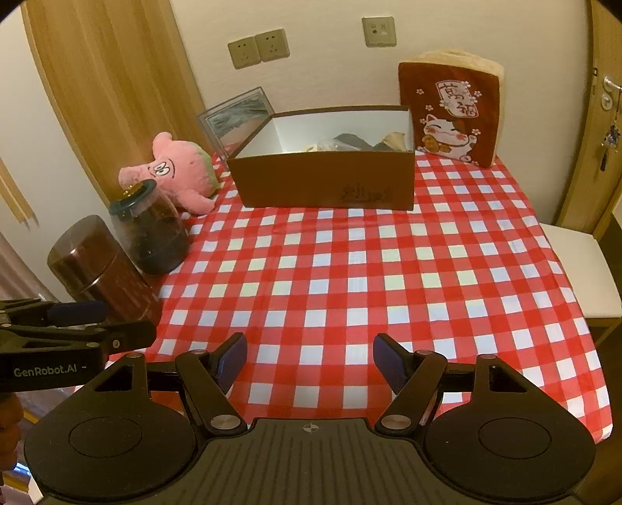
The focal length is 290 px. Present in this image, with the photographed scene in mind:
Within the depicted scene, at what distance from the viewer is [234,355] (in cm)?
11.1

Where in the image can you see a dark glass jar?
(150, 229)

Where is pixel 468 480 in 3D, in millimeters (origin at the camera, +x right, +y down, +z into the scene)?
(28, 38, 36)

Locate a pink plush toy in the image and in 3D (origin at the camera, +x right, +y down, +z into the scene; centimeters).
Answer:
(177,173), at (-27.6, -19.7, 53.4)

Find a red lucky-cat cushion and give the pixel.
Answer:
(451, 113)

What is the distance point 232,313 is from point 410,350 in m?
0.250

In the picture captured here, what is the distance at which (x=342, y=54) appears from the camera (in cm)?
62.9

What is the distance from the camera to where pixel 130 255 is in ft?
1.482

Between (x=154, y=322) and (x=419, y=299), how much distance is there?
1.304 ft

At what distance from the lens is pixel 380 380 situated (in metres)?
0.302

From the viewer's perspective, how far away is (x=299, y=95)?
738mm

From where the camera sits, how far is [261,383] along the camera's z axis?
1.068ft

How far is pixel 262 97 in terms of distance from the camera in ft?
2.344

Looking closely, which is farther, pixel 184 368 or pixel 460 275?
pixel 460 275

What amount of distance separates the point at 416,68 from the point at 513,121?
1.511ft

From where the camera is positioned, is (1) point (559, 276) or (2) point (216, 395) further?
(1) point (559, 276)

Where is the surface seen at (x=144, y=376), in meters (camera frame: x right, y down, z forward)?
(-0.048, 0.031, 0.069)

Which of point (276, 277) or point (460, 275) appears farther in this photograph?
point (276, 277)

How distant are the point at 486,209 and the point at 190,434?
0.546 meters

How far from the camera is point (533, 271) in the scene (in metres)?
0.343

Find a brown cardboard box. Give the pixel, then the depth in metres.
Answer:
(327, 177), 0.477 metres

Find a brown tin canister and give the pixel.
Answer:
(97, 264)
